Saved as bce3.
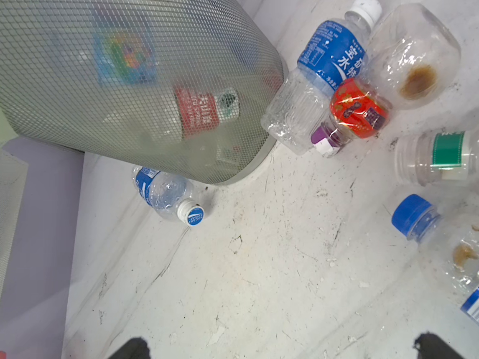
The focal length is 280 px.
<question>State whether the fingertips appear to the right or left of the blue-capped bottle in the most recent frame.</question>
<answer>right</answer>
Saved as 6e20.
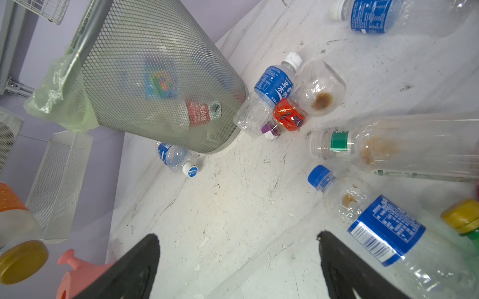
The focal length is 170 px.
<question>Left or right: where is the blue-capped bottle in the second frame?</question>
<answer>right</answer>
